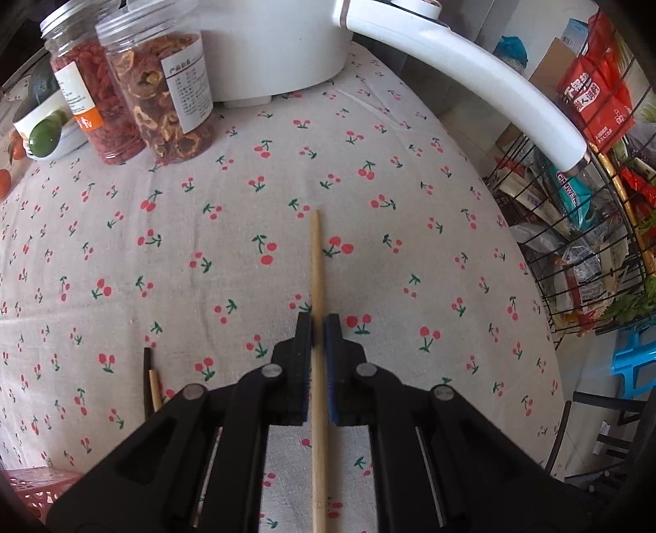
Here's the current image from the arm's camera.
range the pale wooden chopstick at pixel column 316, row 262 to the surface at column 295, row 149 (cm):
8.6
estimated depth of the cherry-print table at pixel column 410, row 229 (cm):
15.3
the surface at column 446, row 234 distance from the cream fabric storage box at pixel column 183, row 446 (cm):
Not found
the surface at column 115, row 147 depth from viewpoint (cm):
13.1
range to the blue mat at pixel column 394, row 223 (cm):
Not in this picture
